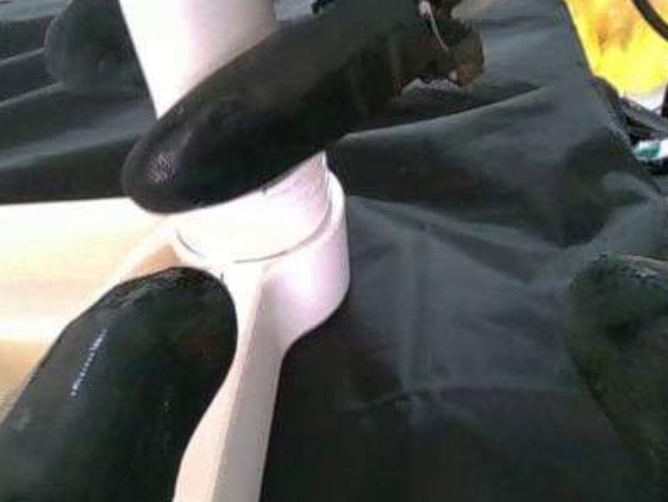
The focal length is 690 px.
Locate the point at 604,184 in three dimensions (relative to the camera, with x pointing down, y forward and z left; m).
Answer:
(-0.029, 0.296, -0.117)

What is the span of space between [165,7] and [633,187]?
0.218m

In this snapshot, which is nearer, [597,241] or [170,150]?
[170,150]

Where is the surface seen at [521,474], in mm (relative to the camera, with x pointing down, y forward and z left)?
(66, 202, -56)

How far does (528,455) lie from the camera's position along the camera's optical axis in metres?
0.206

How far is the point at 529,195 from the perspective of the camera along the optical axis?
0.298m

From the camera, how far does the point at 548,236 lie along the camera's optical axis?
278 millimetres

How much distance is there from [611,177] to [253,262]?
0.169 metres

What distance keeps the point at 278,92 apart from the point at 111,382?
8.3cm

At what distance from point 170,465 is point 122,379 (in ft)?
0.037

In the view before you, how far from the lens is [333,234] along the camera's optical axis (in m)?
0.233

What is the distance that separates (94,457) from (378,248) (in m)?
0.232

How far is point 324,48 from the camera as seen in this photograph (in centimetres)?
14.1

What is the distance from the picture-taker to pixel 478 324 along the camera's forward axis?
9.77 inches

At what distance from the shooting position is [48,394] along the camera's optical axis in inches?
2.58

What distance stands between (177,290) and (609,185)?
0.824 feet

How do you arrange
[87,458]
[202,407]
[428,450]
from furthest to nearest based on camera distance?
[428,450], [202,407], [87,458]

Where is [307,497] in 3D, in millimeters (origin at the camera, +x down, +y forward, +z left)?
(75, 208, 8)

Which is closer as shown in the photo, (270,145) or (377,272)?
(270,145)

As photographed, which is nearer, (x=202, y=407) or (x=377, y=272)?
(x=202, y=407)

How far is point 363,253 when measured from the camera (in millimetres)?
288

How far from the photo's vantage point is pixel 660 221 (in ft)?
0.905

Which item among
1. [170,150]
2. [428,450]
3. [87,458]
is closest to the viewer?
[87,458]
